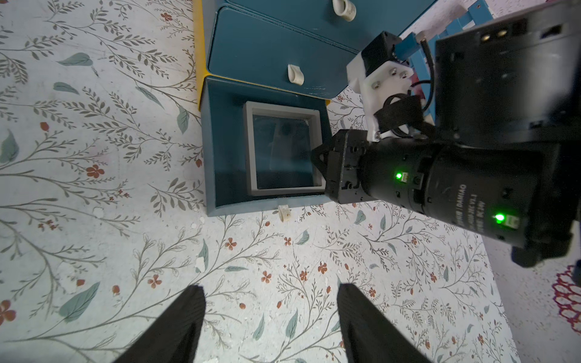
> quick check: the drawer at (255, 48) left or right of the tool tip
Left
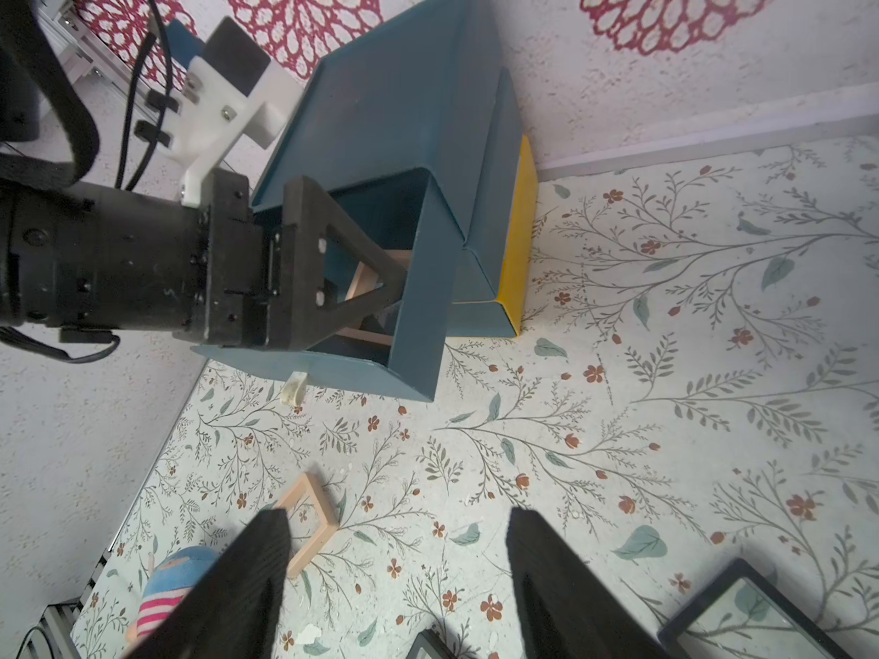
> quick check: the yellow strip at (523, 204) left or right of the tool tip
Right
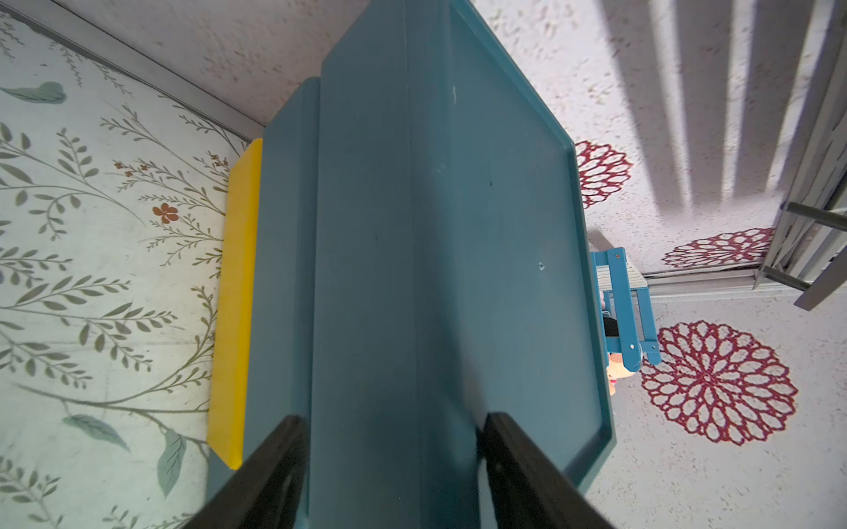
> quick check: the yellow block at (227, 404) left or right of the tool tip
Left
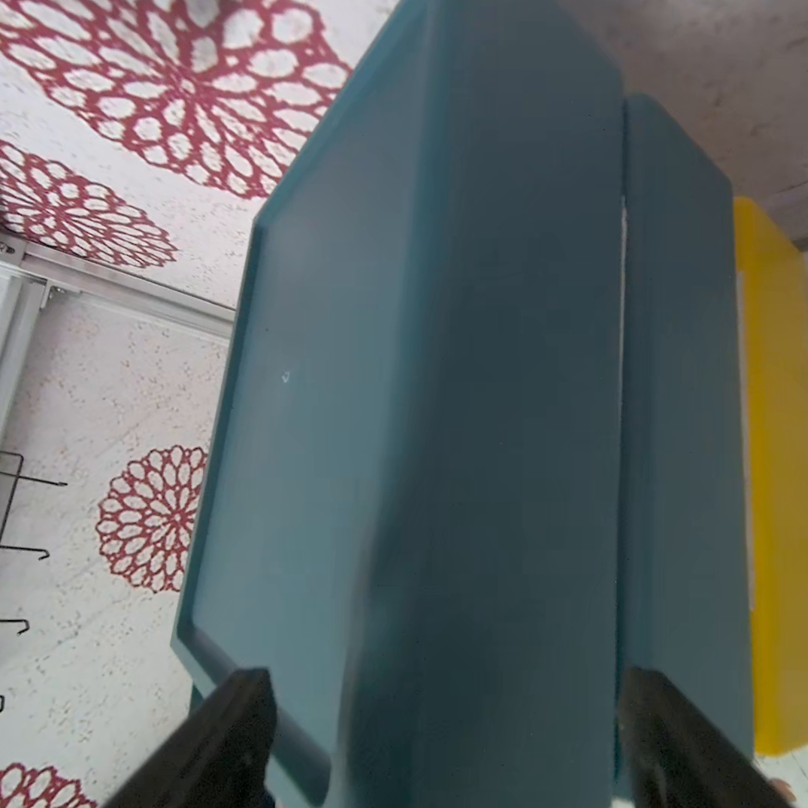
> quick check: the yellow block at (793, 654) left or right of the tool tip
Right
